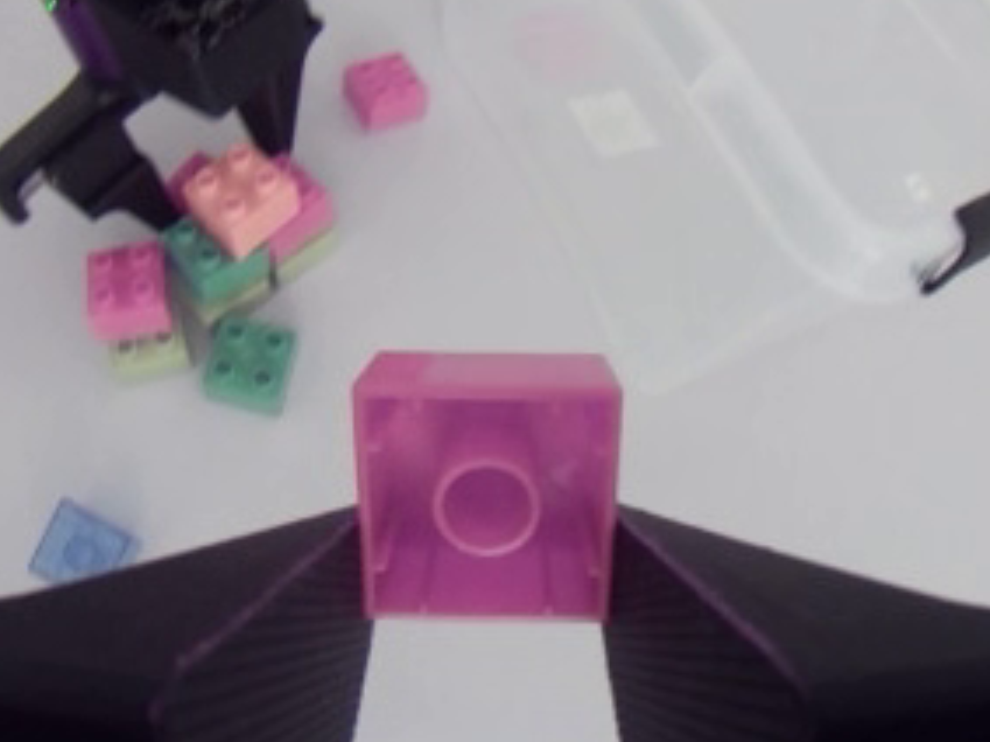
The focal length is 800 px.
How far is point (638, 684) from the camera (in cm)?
8.1
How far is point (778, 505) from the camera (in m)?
0.34
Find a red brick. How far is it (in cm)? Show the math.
Pixel: (491, 484)
Opposite edges: (357, 484), (612, 488)
Apparent span = √((612 - 357)² + (488 - 484)²) = 255 px
Actual span ≈ 3.1 cm
Distance = focal length · actual span / apparent span = 800 · 3.1 / 255 = 9.7 cm
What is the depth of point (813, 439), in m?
0.35
